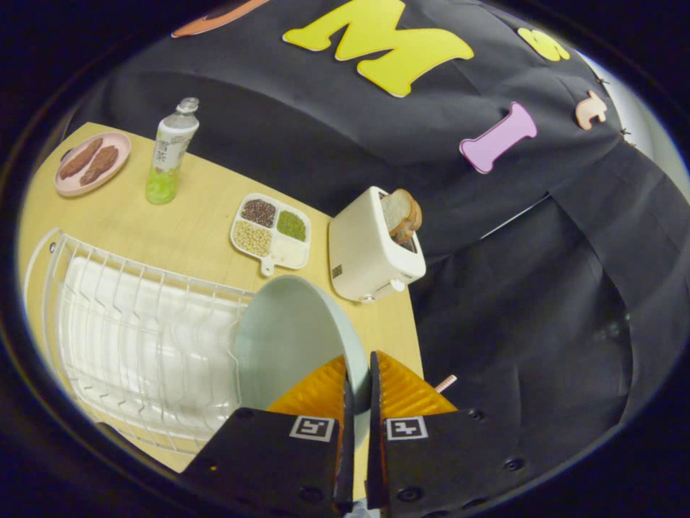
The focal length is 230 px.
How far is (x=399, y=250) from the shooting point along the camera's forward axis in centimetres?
41.1

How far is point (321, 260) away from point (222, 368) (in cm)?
33.1

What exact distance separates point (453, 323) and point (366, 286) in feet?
1.865

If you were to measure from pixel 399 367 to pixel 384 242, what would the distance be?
0.299m

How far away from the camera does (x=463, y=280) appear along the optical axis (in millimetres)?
840

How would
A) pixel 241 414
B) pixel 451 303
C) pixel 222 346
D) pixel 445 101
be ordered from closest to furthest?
pixel 241 414 → pixel 222 346 → pixel 445 101 → pixel 451 303

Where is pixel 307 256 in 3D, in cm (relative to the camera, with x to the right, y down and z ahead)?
(-7.6, -0.6, 47.0)

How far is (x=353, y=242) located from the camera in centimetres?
44.6

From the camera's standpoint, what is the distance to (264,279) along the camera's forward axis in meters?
0.386

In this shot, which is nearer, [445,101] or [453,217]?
[445,101]

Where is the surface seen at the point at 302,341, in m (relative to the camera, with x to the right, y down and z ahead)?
(-0.041, 0.086, 0.199)

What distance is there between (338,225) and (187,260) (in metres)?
0.330

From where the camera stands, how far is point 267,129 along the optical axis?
44.1cm

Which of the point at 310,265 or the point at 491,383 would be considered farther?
the point at 491,383

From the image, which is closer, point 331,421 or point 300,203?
point 331,421

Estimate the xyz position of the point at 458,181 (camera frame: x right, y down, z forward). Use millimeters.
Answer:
(345, -280, 620)

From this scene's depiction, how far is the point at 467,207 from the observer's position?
707 mm

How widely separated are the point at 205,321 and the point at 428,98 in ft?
2.250

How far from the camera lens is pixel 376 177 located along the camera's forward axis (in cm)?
60.8

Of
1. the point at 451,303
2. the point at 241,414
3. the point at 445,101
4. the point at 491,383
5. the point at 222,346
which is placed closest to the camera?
the point at 241,414

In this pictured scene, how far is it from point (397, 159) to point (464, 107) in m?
0.265

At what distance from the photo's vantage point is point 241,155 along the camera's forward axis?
0.492 metres

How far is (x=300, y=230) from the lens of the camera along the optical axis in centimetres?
50.8
